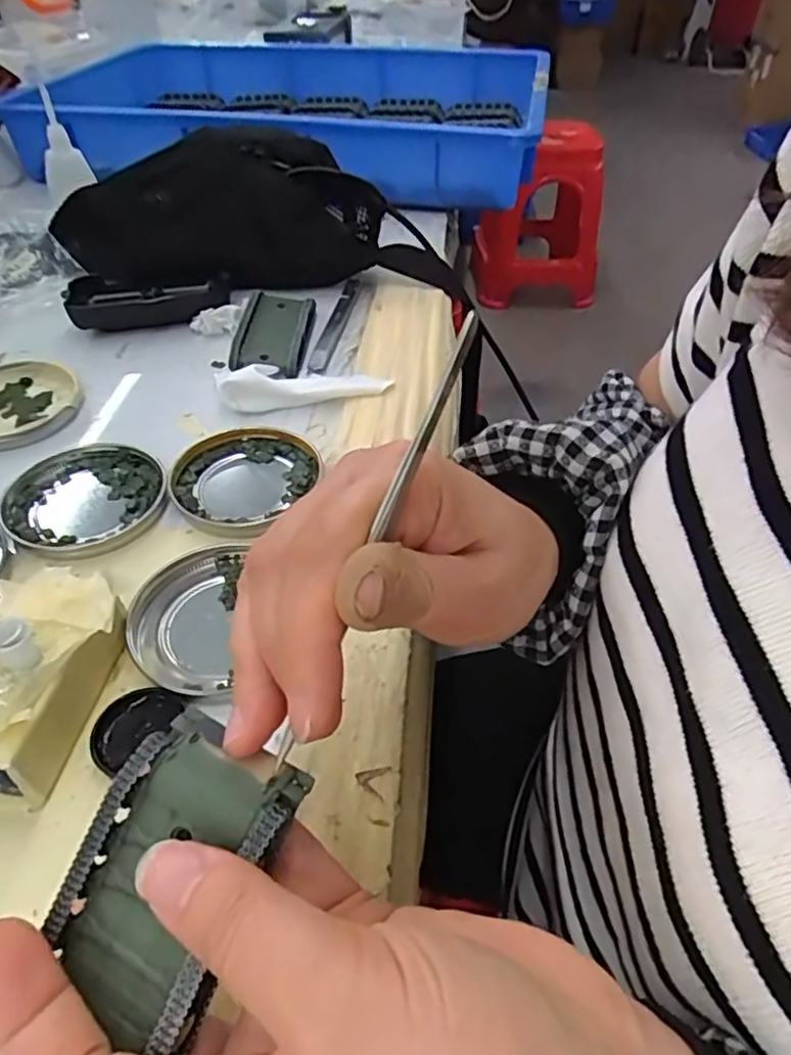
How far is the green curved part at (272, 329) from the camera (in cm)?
44.2
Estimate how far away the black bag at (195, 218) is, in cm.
50.2
